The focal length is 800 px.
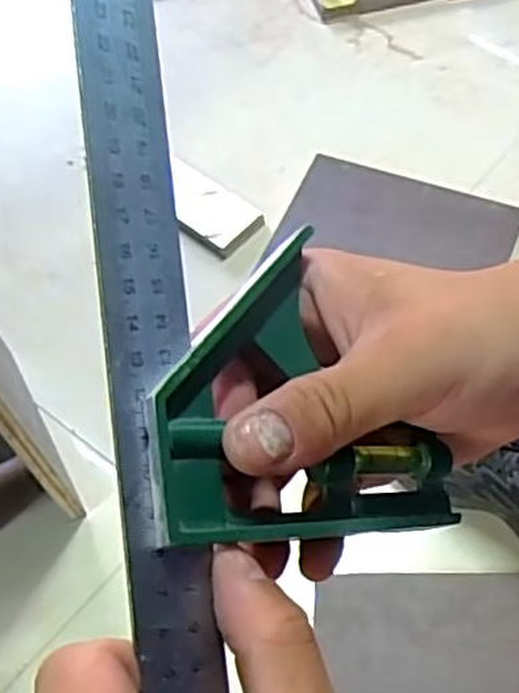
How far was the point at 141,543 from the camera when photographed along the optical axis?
0.200m

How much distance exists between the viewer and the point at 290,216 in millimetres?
1049

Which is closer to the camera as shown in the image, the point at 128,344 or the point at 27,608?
the point at 128,344

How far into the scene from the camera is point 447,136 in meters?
1.156

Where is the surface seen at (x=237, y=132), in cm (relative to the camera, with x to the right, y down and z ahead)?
(-2.4, -27.7, 114.3)

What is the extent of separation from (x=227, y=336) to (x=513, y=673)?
0.622 meters

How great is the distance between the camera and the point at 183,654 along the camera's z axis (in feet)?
0.633

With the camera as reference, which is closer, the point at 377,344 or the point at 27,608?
the point at 377,344

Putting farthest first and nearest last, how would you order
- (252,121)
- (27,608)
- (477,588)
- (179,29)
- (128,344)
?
(179,29)
(252,121)
(27,608)
(477,588)
(128,344)

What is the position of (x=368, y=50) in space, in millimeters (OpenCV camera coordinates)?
(166, -423, 1253)

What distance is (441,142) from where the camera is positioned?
1150 mm

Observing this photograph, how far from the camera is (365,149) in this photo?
1130 millimetres

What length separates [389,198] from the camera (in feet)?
3.476

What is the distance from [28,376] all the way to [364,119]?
1.910 ft

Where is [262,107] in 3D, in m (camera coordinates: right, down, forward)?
(0.010, -0.322, 1.188)

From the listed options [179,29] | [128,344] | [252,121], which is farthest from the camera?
[179,29]

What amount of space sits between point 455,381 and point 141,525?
0.093m

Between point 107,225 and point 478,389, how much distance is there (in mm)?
110

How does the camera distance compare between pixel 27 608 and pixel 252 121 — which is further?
pixel 252 121

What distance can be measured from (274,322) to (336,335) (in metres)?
0.020

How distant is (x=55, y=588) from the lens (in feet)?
2.716

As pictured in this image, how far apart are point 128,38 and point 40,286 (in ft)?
2.884

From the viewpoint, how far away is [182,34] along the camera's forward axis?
1.289 meters
